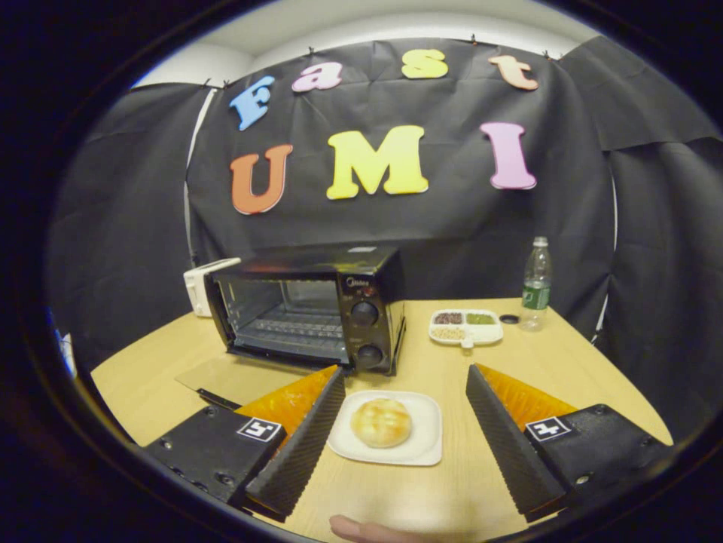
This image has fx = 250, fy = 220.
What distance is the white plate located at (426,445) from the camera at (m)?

0.198 metres

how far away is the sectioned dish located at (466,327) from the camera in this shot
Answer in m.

0.470 metres

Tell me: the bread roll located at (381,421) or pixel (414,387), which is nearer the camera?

The bread roll located at (381,421)

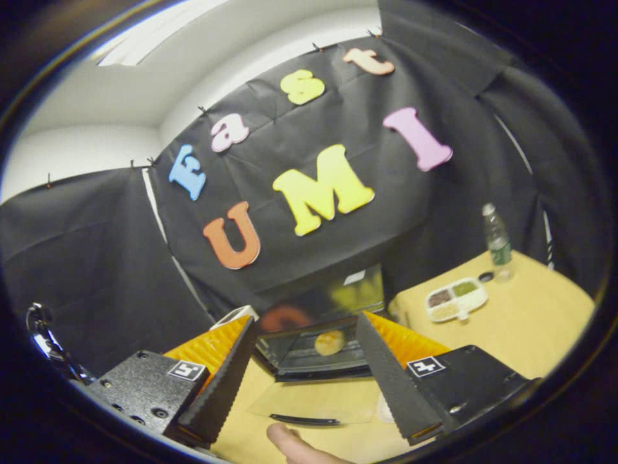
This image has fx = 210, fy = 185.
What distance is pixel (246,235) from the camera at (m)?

0.912 metres

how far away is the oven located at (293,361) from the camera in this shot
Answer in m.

0.426 metres

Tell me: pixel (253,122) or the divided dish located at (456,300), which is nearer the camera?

The divided dish located at (456,300)

